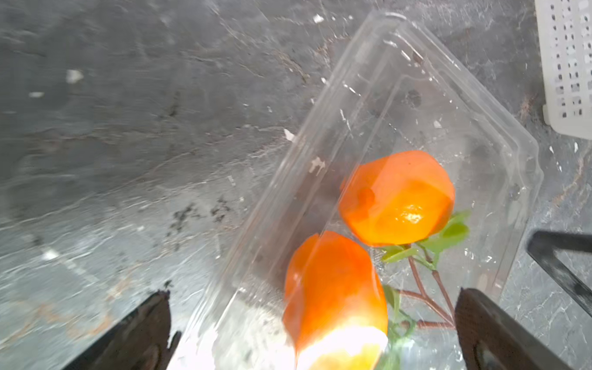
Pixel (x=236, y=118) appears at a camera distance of 169 mm.
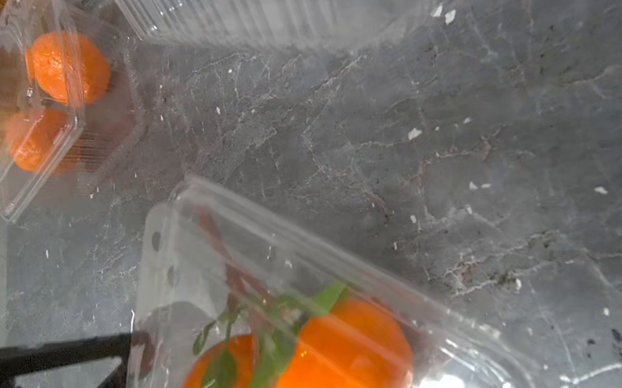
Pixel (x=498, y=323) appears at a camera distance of 142 mm.
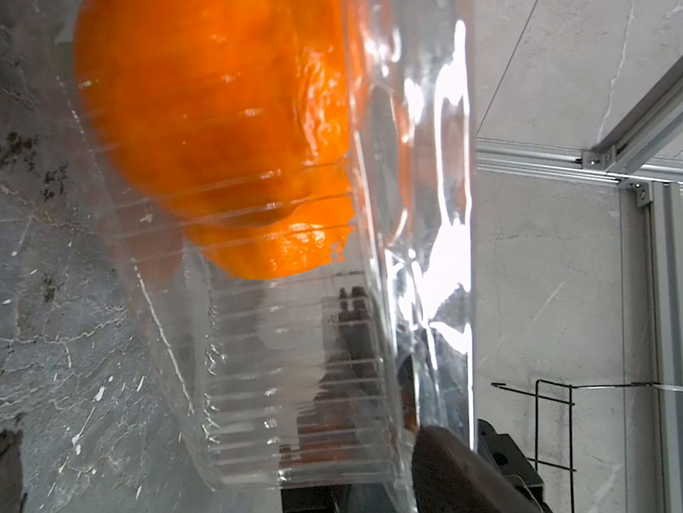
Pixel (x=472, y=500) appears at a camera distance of 89 mm.
